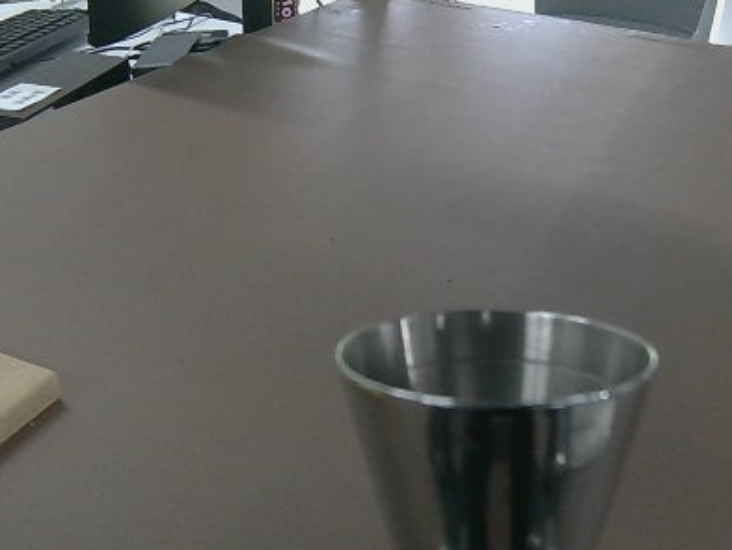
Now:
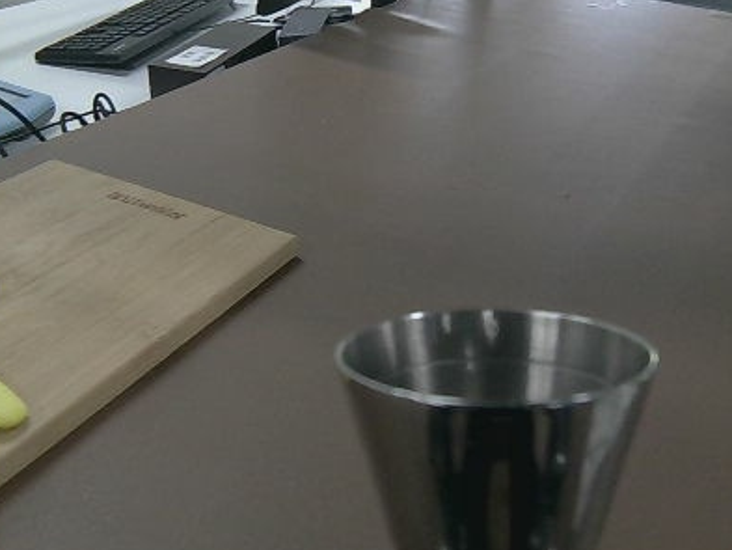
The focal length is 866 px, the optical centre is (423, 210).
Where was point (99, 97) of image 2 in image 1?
out of view
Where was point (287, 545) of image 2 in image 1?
out of view
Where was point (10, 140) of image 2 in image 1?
out of view
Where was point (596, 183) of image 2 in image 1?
[490, 259]
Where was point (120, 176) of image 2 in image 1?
out of view
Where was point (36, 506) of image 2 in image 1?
out of view
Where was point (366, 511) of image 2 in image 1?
out of view
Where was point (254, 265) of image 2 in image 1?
out of view
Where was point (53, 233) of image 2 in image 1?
out of view
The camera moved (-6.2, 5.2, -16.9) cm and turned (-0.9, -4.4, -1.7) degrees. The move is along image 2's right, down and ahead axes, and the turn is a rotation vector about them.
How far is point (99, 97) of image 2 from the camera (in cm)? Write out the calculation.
Match in image 1: out of view, so can't triangulate
Estimated depth ≈ 93.6 cm
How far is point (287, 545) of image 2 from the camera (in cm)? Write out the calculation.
Match in image 1: out of view, so can't triangulate
Estimated depth ≈ 40.4 cm
